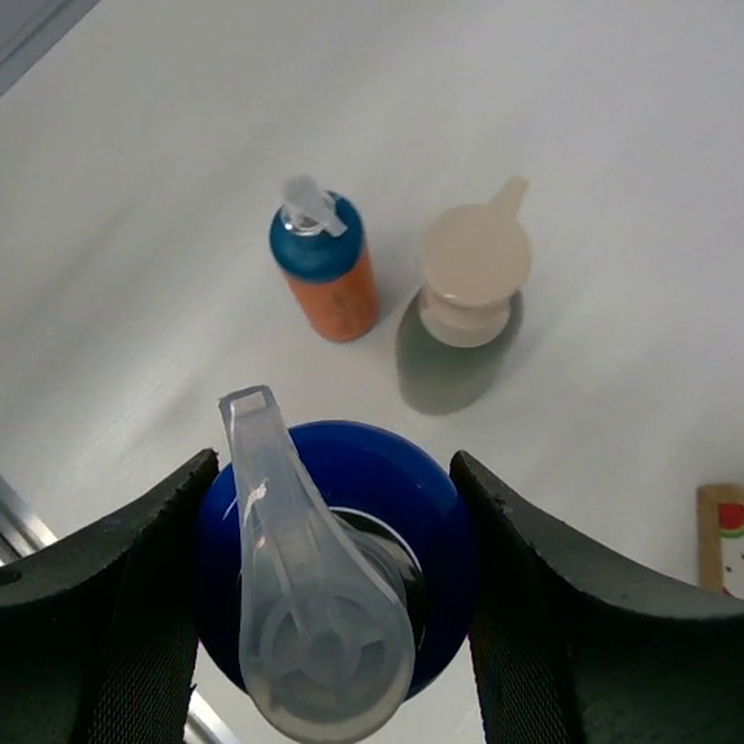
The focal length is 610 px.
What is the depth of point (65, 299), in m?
0.505
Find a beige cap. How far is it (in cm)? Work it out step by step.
Pixel: (476, 247)
Edges: (423, 261), (529, 261)
Apparent size = 529 - 423 = 106 px
True size ≈ 4.4 cm
Distance from the camera = focal length × true size / apparent size = 610 × 4.4 / 106 = 25.3 cm
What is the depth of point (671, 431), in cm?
43.3
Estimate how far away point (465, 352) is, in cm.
32.6
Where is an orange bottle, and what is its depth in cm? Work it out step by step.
Pixel: (316, 228)
Edges: (281, 268), (366, 249)
Apparent size = √((366 - 281)² + (268 - 249)²) = 87 px
True size ≈ 5.0 cm
Distance from the camera = focal length × true size / apparent size = 610 × 5.0 / 87 = 35.1 cm
